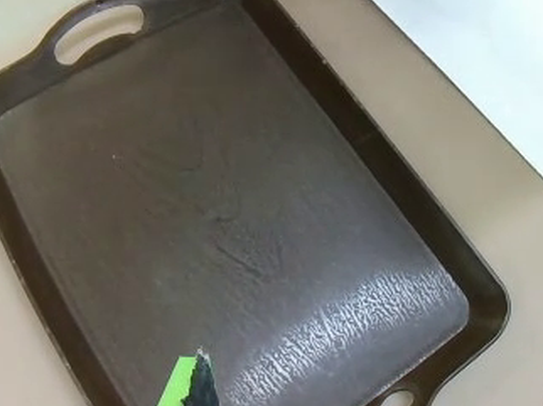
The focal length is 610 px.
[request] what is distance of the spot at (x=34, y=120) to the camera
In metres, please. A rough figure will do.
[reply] ~0.48 m.
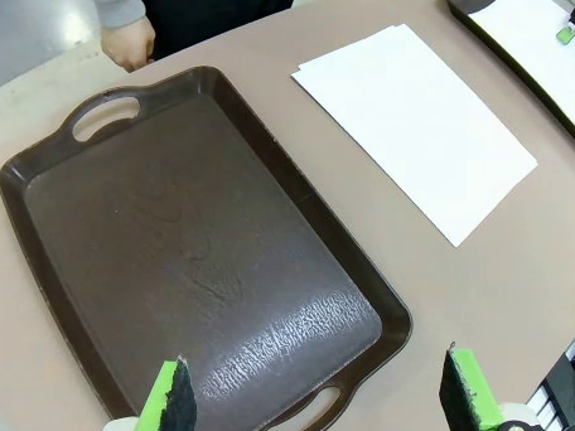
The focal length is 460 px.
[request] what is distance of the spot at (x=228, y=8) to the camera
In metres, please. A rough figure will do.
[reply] ~0.73 m.
